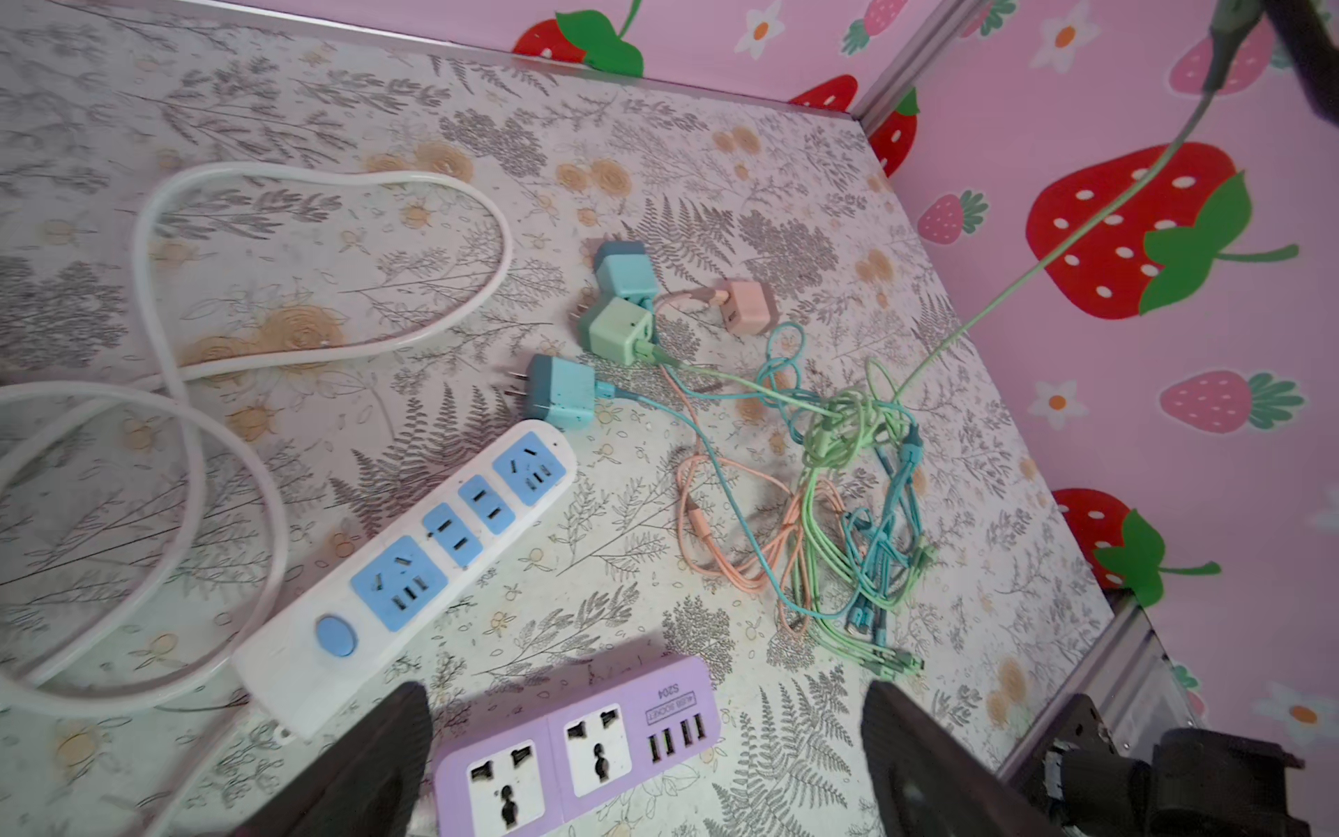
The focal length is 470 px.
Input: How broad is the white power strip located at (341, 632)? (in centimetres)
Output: roughly 5.0 cm
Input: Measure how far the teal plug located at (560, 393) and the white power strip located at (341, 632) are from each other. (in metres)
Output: roughly 0.168 m
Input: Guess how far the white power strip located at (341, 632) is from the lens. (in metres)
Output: roughly 0.221 m
